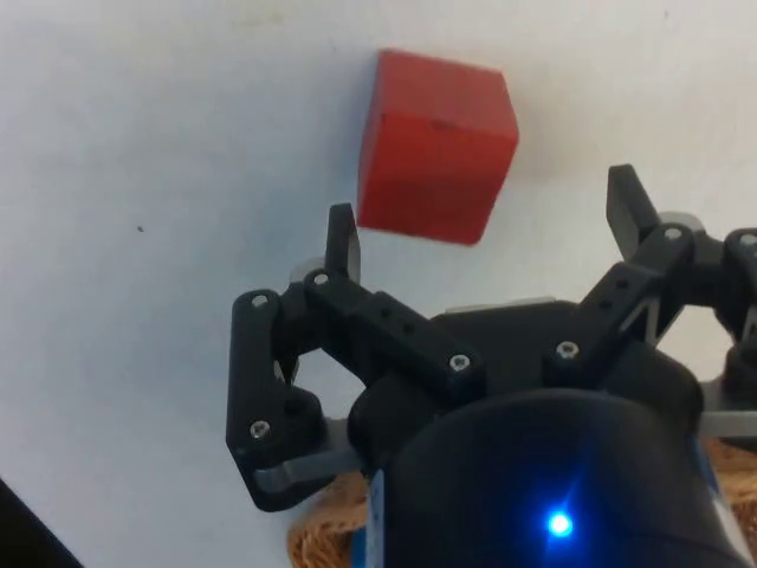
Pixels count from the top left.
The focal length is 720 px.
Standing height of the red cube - 0.05m
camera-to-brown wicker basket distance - 0.41m
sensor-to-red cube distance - 0.24m
